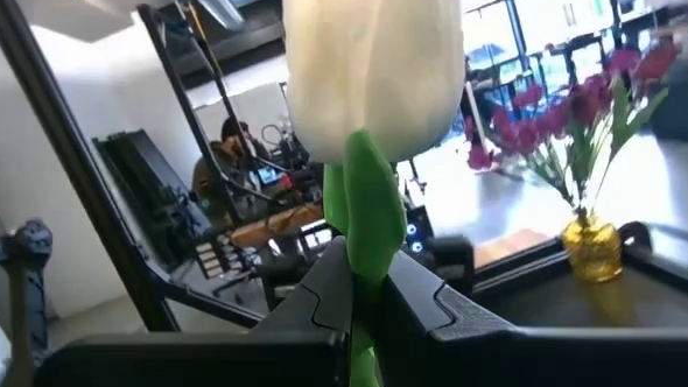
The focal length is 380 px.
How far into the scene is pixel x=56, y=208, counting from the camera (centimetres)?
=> About 364.8 cm.
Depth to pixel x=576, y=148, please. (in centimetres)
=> About 52.5 cm.
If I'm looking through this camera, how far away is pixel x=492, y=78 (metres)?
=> About 4.020 m.
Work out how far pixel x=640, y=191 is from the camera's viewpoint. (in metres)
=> About 2.448 m.
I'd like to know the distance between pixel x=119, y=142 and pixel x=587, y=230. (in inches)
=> About 169.5 in.
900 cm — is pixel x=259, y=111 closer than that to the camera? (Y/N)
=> Y.
